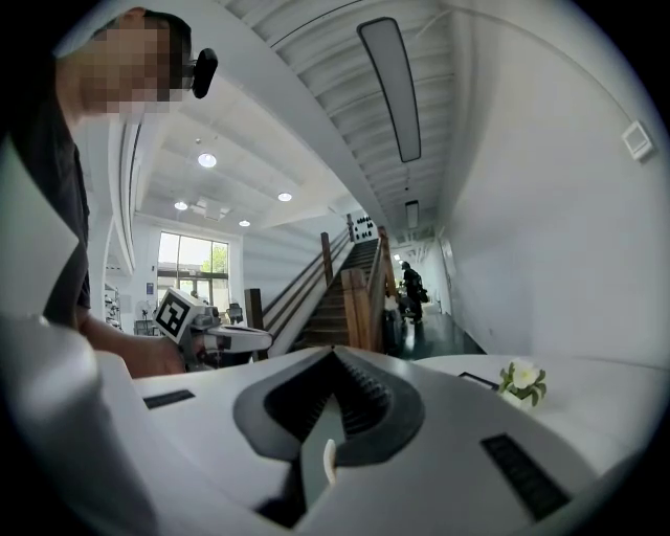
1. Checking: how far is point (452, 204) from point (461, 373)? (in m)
roughly 2.53 meters
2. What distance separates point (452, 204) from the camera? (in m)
2.05 meters or so.
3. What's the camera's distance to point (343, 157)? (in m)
Roughly 1.40 meters.
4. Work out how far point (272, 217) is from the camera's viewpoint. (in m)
The camera is 6.27 meters from point (272, 217).
